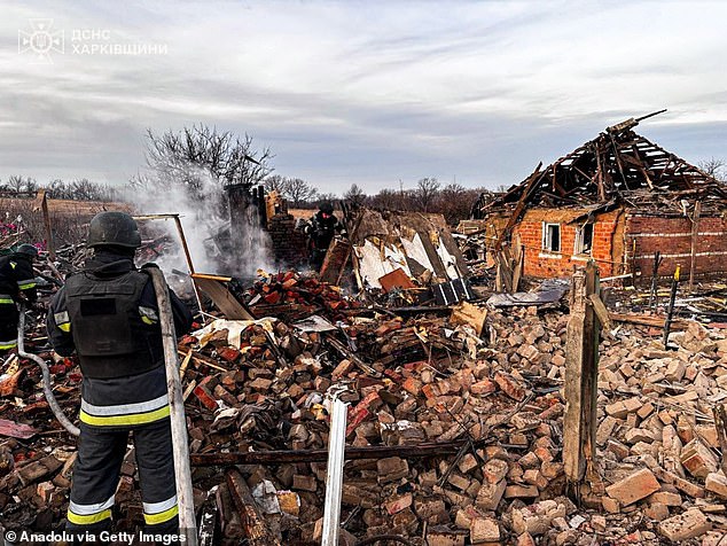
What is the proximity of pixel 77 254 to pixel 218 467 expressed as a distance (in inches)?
578

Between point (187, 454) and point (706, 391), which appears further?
point (706, 391)

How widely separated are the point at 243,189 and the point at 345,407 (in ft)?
34.9

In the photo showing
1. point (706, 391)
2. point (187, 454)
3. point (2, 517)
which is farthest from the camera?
point (706, 391)

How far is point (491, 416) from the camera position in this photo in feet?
16.6

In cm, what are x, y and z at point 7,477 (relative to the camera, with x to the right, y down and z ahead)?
(-293, 169, 398)

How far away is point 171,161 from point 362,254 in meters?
17.3

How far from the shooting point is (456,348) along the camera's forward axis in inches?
295

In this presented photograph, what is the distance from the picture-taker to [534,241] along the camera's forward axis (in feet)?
57.8

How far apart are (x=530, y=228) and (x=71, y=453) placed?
16375 millimetres

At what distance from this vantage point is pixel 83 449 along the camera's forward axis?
309cm

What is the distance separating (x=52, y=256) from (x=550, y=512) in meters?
11.6

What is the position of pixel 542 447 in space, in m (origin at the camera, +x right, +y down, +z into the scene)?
(1.58, 1.54, 4.24)

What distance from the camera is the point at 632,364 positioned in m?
6.62

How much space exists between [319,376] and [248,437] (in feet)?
5.75

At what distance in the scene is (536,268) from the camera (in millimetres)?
17734

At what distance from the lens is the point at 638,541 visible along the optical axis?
3283 mm

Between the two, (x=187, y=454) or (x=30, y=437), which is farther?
(x=30, y=437)

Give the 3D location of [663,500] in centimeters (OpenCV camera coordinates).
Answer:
(224, 170, 360)

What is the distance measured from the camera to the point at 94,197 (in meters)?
34.3

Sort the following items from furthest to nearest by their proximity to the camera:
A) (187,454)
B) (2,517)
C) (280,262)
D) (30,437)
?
1. (280,262)
2. (30,437)
3. (2,517)
4. (187,454)

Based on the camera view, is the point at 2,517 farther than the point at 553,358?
No

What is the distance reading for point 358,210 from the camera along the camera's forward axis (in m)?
11.8
